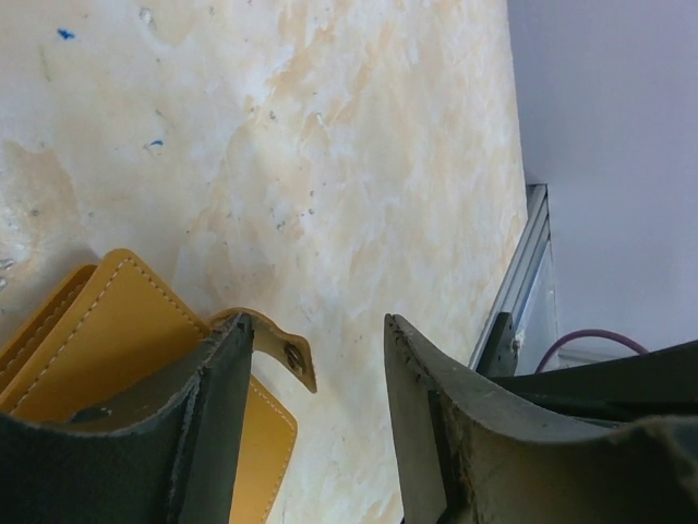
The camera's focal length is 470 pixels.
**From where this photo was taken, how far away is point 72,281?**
~11.4 cm.

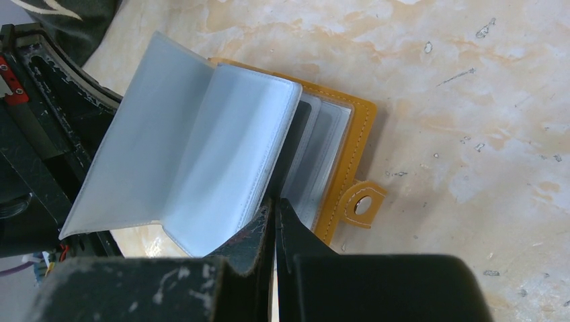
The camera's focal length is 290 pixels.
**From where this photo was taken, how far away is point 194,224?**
~14.9 cm.

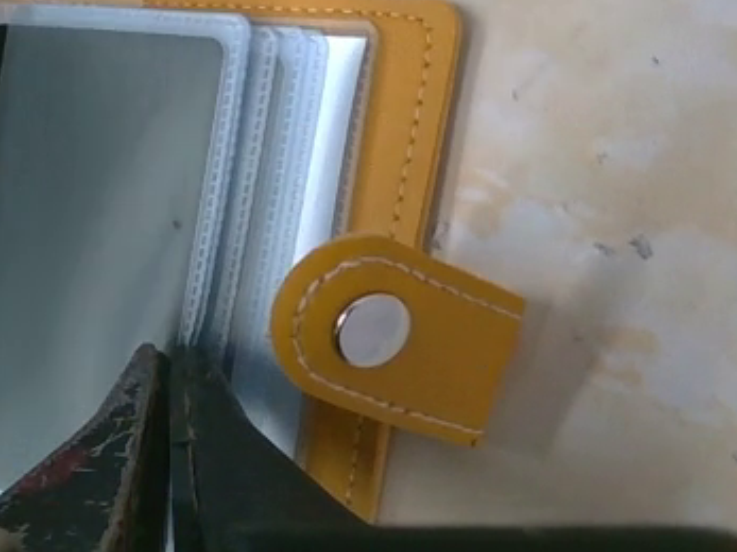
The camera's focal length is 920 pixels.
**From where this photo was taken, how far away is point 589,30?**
~13.5 cm.

